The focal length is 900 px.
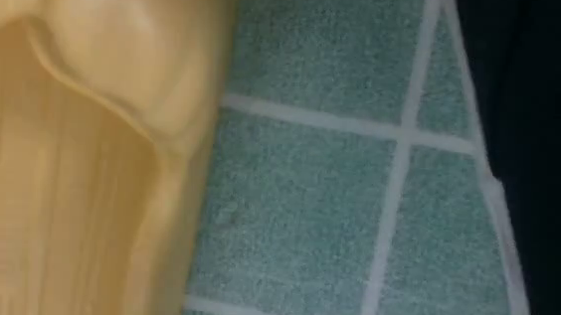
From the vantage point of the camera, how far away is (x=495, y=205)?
0.16m

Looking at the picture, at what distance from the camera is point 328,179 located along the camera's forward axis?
164mm

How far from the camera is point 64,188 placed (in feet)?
0.50

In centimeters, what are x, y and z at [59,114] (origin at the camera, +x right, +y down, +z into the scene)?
(-3.7, -0.7, 15.2)

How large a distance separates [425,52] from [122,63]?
0.221 feet

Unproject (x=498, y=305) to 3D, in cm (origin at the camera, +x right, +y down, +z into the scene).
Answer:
(4.1, 2.8, 16.7)

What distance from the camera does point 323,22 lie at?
0.523ft

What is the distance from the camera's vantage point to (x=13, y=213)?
155 mm

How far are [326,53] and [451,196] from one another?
0.114 feet

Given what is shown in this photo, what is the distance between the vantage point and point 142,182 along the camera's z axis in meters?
0.15

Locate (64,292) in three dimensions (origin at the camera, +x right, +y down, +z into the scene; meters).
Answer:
(-0.037, 0.023, 0.156)

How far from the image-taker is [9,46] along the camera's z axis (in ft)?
0.49

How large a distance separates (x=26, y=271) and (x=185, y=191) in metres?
0.03

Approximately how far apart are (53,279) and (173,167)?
0.04m

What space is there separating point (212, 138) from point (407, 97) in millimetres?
36

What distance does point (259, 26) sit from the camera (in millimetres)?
160

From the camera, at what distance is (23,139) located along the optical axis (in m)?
0.15
